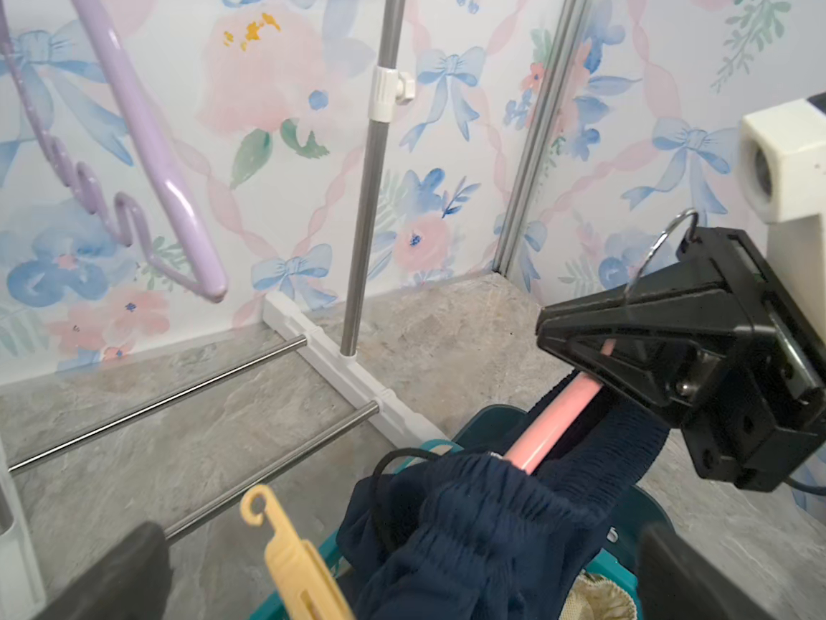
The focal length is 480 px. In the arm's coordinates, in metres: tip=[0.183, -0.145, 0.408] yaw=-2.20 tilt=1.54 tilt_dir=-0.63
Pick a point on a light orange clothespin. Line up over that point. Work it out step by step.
Light orange clothespin: pixel (307, 585)
Where the gripper would land: below the picture
Offset right in the picture ≈ -0.023 m
Offset up in the picture ≈ 0.035 m
Picture right, in the arm's axes = (cos(yaw), sin(yaw)) = (cos(-2.20), sin(-2.20)) = (-0.589, -0.808)
Picture up, in the arm's axes = (-sin(yaw), cos(yaw)) = (0.808, -0.589)
Move = offset right × picture right + offset up × picture up = -0.023 × (-0.589, -0.808) + 0.035 × (0.808, -0.589) = (0.042, -0.002) m
New position = tip + move = (0.183, -0.145) + (0.042, -0.002) = (0.225, -0.147) m
Length of the move = √(0.042² + (-0.002)²) = 0.042 m
Lined up before moving (within 0.02 m)? 0.042 ≥ 0.02, so no
